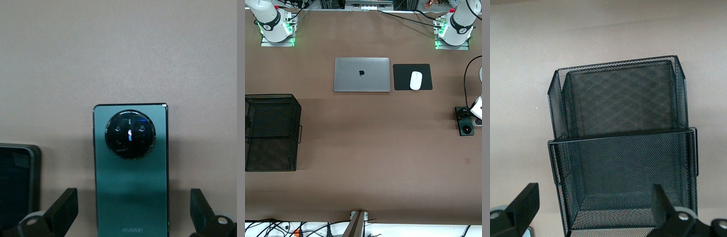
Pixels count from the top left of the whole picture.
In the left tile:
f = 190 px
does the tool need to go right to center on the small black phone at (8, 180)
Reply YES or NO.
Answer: NO
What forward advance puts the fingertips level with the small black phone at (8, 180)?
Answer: 1.6 cm ahead.
